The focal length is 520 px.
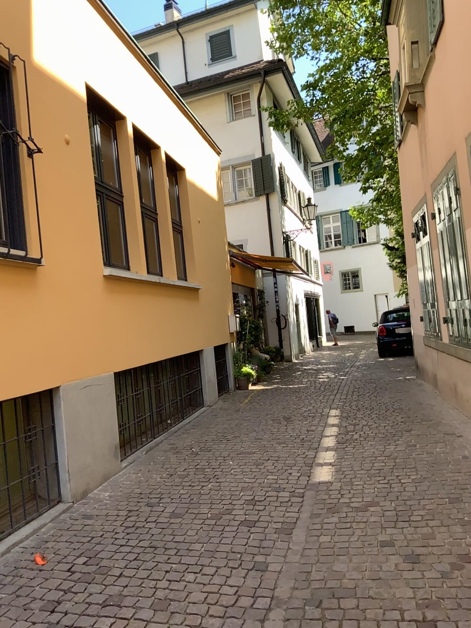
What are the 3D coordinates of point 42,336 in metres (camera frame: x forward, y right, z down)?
(4.28, -1.60, 0.20)

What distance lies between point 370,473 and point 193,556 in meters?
1.93

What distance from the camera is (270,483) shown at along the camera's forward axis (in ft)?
15.2

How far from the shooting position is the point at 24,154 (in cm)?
432

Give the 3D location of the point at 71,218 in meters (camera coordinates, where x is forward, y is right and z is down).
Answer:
(4.97, -1.57, -0.89)

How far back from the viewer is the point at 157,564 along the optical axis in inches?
129

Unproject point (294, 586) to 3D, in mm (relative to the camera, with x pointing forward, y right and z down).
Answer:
(2891, 321, 1517)

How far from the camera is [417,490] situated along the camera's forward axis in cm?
405

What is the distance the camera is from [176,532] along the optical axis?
373 centimetres

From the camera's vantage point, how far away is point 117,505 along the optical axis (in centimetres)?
433

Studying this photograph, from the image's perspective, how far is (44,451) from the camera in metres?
4.43

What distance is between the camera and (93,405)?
498 cm

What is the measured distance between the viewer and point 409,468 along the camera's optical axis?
457 centimetres

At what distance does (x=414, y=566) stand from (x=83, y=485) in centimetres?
298

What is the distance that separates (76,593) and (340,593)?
1.49 metres

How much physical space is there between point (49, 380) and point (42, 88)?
103 inches
